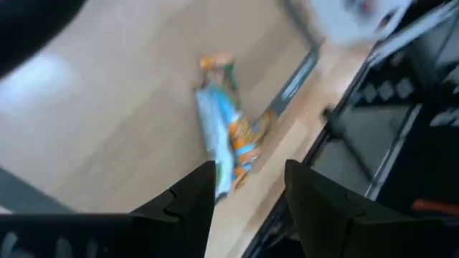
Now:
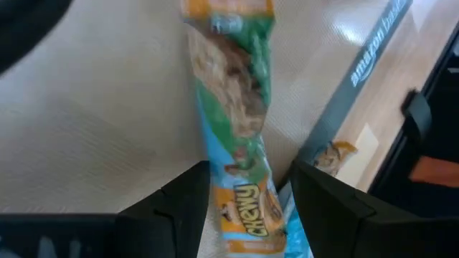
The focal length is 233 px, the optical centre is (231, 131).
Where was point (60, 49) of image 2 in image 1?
[171, 67]
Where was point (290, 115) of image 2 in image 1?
[252, 104]
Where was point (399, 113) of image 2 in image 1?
[321, 118]
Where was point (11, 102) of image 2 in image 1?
[156, 81]
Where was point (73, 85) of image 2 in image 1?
[172, 79]
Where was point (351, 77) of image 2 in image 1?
[283, 93]
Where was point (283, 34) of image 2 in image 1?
[248, 70]
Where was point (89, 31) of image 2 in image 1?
[179, 63]
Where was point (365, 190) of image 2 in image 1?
[300, 158]
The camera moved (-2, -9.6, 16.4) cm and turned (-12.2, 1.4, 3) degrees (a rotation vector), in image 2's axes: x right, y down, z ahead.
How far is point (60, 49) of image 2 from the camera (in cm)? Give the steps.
Same point in image 1: (171, 67)
Lens distortion: small
Without the rotation = (171, 67) rotated by (12.2, -1.4, -3) degrees = (154, 13)
Parallax in x = 154 - 60 = 94 px
Pixels from centre = 154 - 231 = -77 px
Depth = (focal length * move right - pixels from centre * move ahead) / parallax = (233 * (-2) - (-77) * 16.4) / 94 = (-466 - (-1262.8)) / 94 = 796.8 / 94 = 8.5 cm
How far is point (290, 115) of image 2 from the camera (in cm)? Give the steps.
Same point in image 1: (252, 104)
Lens distortion: small
Without the rotation = (252, 104) rotated by (12.2, -1.4, -3) degrees = (244, 51)
Parallax in y = 51 - 115 = -64 px
Pixels from centre = 51 - 131 = -80 px
Depth = (focal length * move down - pixels from centre * move ahead) / parallax = (233 * (-9.6) - (-80) * 16.4) / (-64) = (-2236.8 - (-1312)) / (-64) = -924.8 / (-64) = 14.4 cm
